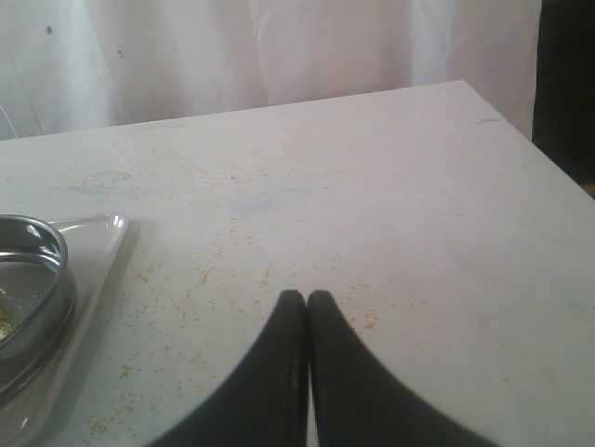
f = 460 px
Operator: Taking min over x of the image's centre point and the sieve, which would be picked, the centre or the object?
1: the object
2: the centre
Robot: 1
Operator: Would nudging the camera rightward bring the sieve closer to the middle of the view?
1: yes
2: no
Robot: 2
